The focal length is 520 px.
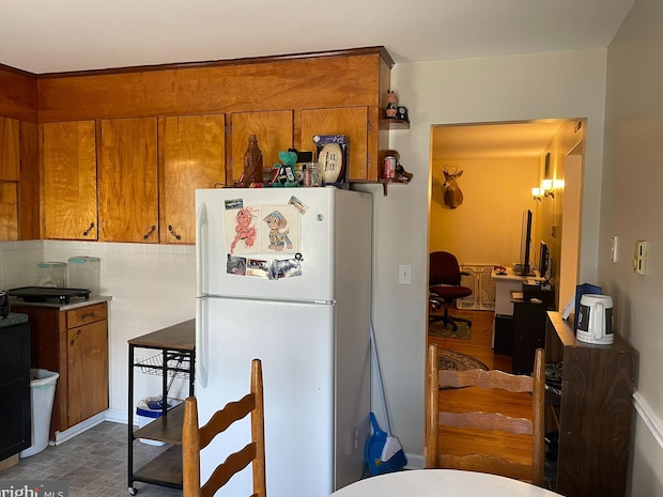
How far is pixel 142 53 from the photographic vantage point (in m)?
2.83

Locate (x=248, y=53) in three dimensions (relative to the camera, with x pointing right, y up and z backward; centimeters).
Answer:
(-45, 105, -281)

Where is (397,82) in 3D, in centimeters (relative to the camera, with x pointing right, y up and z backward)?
(37, 94, -297)

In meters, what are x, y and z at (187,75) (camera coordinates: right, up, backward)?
(-0.84, 1.01, -3.04)

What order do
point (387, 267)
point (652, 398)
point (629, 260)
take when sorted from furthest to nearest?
point (387, 267), point (629, 260), point (652, 398)

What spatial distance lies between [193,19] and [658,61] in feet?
6.02

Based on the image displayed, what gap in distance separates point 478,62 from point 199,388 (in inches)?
89.2

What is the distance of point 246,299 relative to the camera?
8.26 feet

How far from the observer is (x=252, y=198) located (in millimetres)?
2467

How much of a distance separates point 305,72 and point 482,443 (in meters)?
2.58

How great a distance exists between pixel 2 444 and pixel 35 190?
156 cm

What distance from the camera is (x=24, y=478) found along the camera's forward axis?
9.33ft

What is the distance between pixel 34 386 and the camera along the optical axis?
10.0 feet

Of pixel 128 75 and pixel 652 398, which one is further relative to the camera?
pixel 128 75

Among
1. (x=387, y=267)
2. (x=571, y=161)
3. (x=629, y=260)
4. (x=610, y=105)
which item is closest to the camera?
(x=629, y=260)

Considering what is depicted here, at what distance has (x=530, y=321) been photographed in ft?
16.0

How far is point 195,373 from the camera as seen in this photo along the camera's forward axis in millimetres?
2702

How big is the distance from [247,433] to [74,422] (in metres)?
1.53

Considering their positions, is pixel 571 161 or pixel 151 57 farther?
pixel 571 161

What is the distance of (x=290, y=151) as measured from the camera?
264 cm

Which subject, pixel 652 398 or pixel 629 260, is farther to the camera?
pixel 629 260

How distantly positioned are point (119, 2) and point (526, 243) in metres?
5.42

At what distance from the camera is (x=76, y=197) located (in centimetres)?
336
